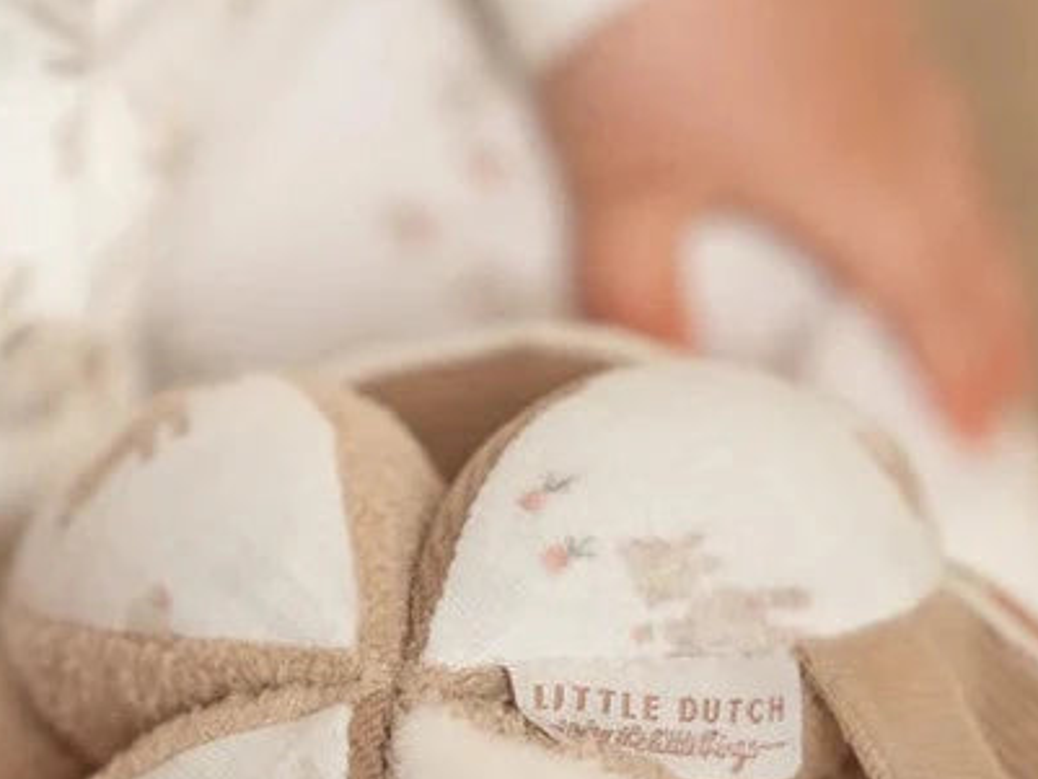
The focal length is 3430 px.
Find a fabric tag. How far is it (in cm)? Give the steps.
Location: (676, 710)
Opposite edges: (511, 687), (803, 728)
Size in pixels = sqrt((803 - 511)^2 + (728 - 687)^2) = 295 px
Physical size: about 3.4 cm
Depth = focal length * physical size / size in pixels = 3430 * 3.4 / 295 = 39.5 cm
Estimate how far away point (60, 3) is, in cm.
51.1
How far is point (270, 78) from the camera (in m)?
0.567
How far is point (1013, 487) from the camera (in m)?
0.548
